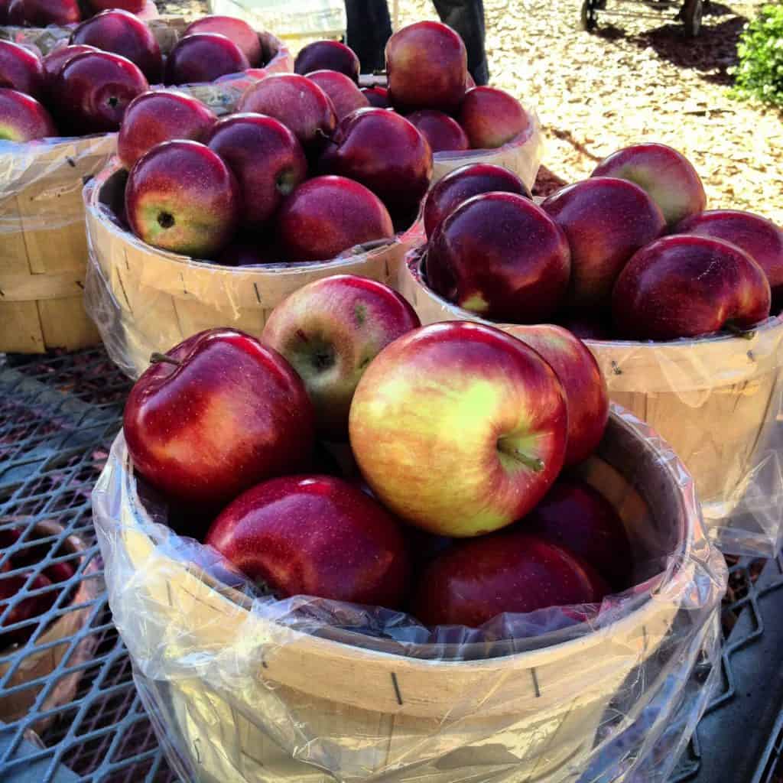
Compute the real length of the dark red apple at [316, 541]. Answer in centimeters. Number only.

7

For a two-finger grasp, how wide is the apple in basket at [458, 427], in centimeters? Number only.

8

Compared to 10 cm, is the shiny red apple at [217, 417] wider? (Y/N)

N

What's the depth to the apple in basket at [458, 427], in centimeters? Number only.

46

